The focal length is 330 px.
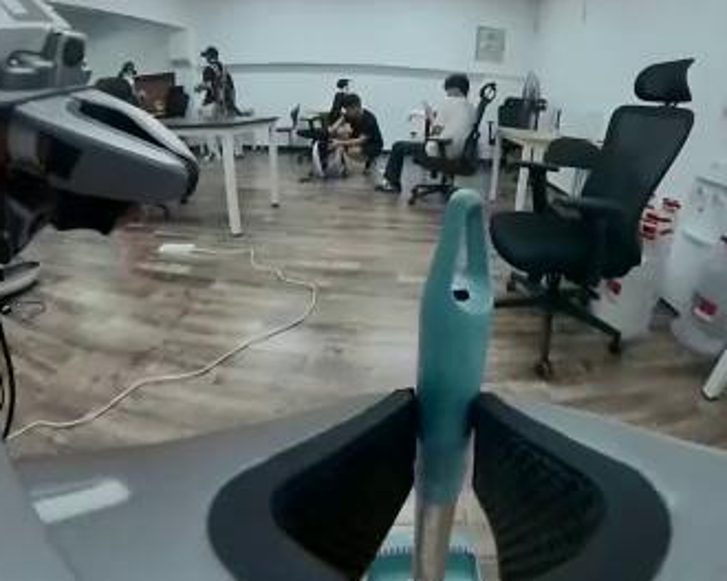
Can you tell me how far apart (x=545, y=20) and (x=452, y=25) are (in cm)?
138.6

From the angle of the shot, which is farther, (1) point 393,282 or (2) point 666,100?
(1) point 393,282

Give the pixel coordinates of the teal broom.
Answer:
(450, 298)

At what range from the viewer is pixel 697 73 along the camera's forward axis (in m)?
1.09

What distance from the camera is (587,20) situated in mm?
2204

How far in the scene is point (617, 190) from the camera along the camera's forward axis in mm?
1003

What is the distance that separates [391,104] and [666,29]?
3993 mm

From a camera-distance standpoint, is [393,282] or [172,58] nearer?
[393,282]

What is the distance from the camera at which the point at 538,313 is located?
1453 mm

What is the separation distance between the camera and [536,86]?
3143 mm

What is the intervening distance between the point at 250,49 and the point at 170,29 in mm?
1587

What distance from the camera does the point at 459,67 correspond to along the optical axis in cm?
418.1

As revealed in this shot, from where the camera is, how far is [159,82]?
497.2cm

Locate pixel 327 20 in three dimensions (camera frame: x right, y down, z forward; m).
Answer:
(-0.754, -4.011, 4.156)

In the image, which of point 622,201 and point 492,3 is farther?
point 492,3

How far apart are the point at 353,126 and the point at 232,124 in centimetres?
216.6

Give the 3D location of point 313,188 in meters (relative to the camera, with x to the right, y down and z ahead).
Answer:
(-0.544, -1.057, 3.441)

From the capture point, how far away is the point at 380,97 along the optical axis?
15.323 ft
